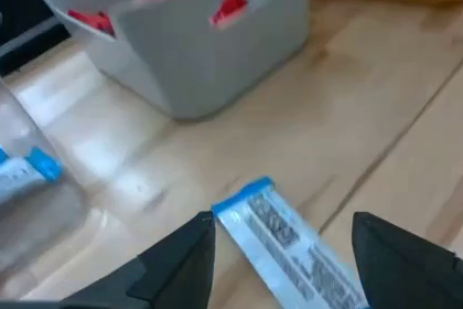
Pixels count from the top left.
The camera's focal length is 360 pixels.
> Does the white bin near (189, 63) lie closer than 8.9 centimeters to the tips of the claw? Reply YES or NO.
NO
